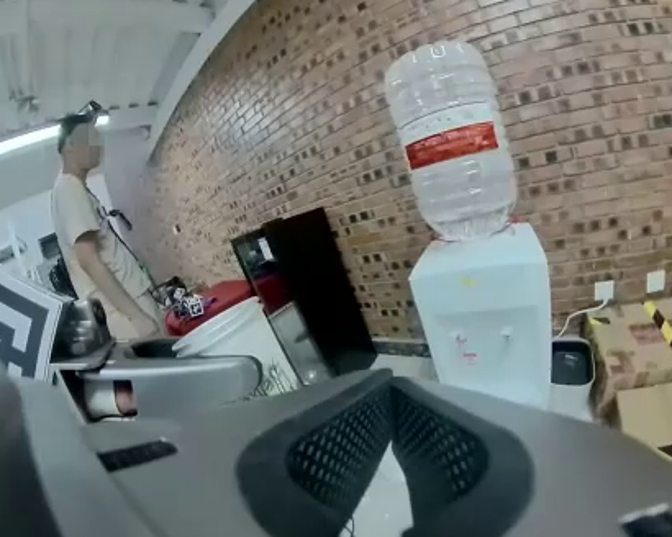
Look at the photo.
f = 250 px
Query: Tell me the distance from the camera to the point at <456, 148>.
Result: 38.9 cm
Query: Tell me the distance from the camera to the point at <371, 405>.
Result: 9.1 cm
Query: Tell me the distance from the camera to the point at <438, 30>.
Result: 64.2 cm
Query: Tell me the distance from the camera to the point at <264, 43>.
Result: 113.0 cm
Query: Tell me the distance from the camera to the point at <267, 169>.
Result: 151.8 cm
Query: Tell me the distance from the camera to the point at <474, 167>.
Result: 39.4 cm
